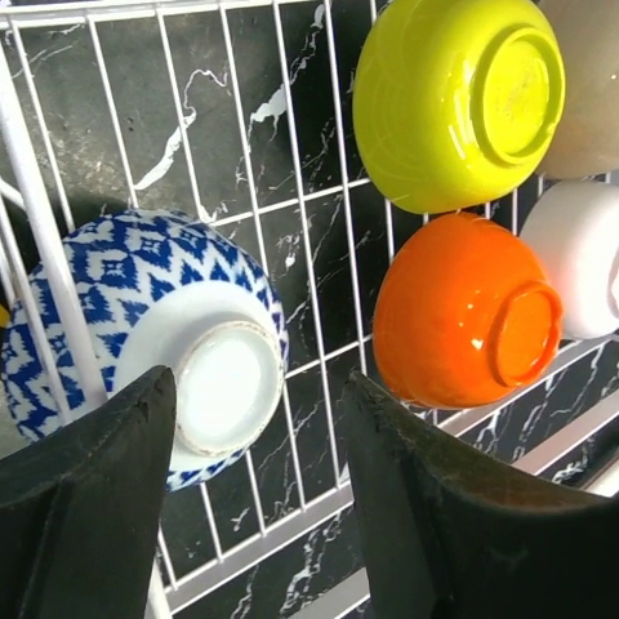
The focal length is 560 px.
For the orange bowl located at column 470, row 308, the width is 10 centimeters.
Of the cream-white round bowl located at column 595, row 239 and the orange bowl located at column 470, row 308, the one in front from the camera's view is the orange bowl.
